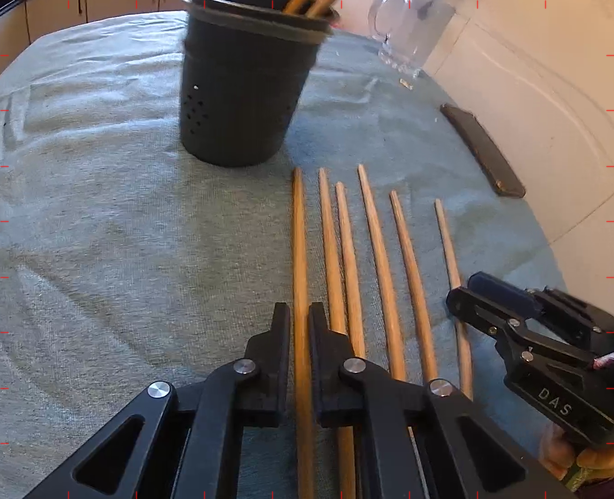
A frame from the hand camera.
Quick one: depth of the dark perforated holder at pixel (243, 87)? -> 11.4cm
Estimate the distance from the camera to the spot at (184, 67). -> 11.4cm
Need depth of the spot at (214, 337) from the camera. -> 11.5cm
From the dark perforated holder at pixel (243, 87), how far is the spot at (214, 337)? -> 11.7cm
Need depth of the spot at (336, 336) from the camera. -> 9.7cm
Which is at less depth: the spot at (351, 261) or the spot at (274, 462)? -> The spot at (274, 462)
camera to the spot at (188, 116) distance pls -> 13.5cm
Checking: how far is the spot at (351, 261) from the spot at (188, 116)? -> 12.5cm
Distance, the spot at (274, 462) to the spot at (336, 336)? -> 6.7cm
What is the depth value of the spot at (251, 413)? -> 6.3cm
